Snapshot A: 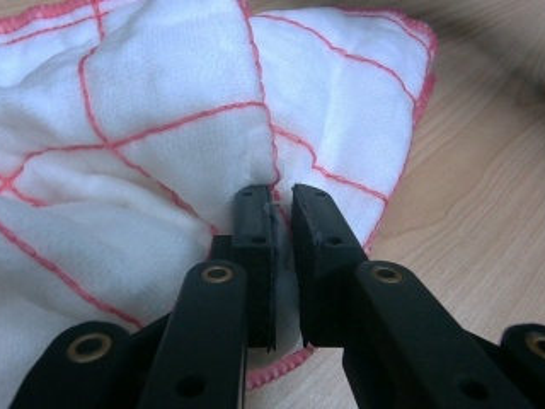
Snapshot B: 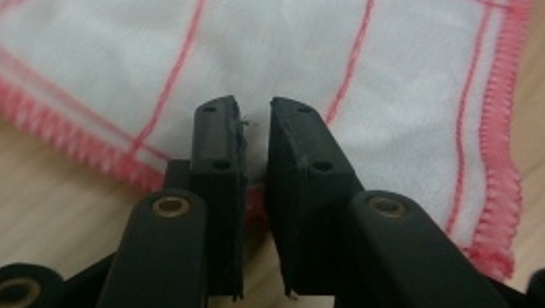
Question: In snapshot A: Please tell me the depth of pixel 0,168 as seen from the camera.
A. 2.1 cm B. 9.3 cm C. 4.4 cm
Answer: B

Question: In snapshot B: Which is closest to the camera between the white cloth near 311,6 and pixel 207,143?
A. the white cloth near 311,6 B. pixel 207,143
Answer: B

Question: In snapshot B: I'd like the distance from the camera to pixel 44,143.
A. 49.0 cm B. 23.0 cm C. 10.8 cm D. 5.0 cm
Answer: C

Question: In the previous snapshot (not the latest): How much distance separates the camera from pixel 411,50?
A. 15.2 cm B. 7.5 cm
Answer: A

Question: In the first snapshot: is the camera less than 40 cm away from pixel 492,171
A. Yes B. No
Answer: A

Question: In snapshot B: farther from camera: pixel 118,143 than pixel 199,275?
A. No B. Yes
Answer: B

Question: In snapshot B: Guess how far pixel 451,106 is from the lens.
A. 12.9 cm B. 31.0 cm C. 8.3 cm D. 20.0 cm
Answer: A

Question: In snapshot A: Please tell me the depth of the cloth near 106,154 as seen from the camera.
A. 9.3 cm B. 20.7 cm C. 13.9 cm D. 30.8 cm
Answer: A

